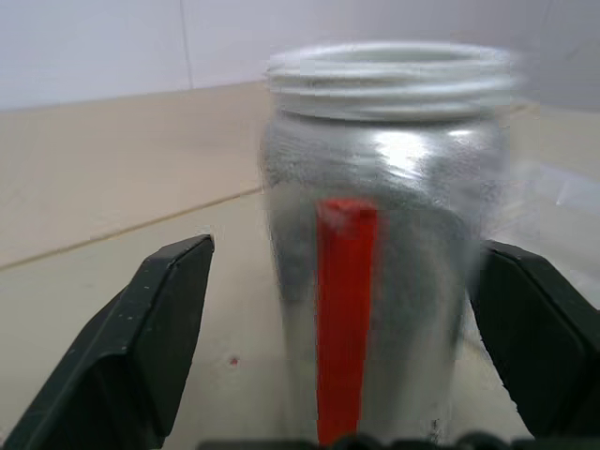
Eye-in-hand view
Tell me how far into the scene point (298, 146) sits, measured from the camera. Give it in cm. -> 6.3 cm.
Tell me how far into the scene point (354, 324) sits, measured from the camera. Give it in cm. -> 6.4 cm.
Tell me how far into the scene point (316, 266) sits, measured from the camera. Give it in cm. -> 6.6 cm.
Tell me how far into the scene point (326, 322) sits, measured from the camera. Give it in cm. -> 6.5 cm.
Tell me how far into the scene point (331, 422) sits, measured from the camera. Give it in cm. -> 7.4 cm.
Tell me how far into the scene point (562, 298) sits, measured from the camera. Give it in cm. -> 6.5 cm.
